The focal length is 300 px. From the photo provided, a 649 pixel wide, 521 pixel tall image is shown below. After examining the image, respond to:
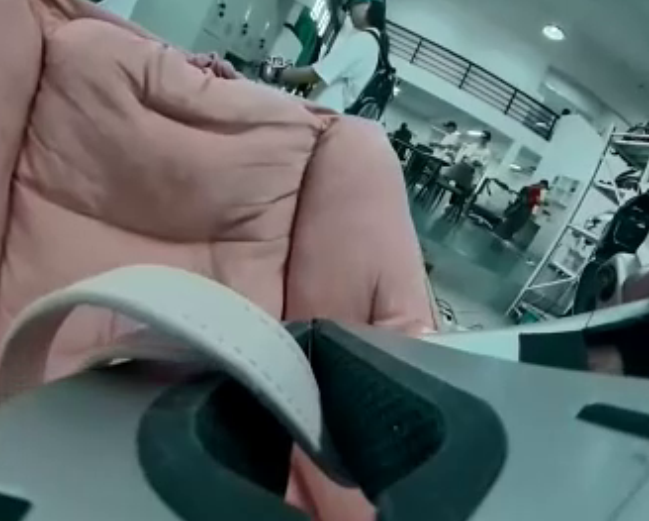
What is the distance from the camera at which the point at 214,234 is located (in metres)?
0.36

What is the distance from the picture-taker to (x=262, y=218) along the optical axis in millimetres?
387

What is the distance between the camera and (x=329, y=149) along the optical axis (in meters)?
0.43

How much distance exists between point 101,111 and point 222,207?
172mm

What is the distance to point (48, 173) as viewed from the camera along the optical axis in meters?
0.23

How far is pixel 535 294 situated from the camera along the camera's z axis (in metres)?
2.58

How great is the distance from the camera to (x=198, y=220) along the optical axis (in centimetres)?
34.0

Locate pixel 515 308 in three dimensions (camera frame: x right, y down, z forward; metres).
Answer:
(1.703, 0.499, 2.564)

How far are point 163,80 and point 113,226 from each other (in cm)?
17.4

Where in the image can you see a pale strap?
[181, 317]

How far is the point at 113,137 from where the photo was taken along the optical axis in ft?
0.81

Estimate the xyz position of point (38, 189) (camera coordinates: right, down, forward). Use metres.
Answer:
(-0.287, -0.052, 0.225)

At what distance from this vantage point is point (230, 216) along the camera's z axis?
0.36 metres

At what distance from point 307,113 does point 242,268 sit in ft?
0.79

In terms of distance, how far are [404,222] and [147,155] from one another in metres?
0.35

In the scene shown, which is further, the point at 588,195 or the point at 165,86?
the point at 588,195

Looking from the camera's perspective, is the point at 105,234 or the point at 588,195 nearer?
the point at 105,234

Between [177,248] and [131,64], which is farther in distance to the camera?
[177,248]
